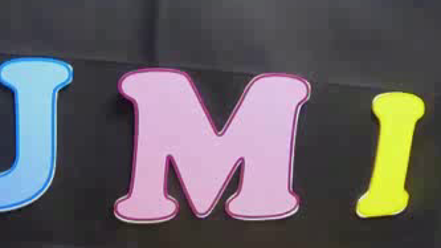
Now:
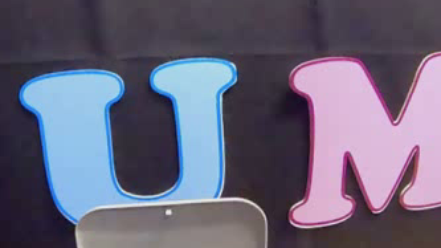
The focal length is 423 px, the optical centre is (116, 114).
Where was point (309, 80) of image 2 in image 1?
[136, 86]
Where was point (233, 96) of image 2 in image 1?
[69, 94]
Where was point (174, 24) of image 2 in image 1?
[27, 26]
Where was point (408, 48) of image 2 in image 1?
[240, 67]
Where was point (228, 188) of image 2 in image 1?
[59, 177]
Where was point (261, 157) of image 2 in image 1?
[85, 149]
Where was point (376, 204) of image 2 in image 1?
[200, 209]
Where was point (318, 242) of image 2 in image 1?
[144, 238]
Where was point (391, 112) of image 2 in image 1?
[215, 123]
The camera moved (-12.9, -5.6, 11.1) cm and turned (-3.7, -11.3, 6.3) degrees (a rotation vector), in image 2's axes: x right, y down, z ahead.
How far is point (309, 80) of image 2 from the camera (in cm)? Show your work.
Match in image 1: (136, 86)
Lens distortion: too large to triangulate
Depth by eye ≈ 60.5 cm
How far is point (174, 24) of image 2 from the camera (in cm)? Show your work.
Match in image 1: (27, 26)
Lens distortion: too large to triangulate
Depth by eye ≈ 63.2 cm
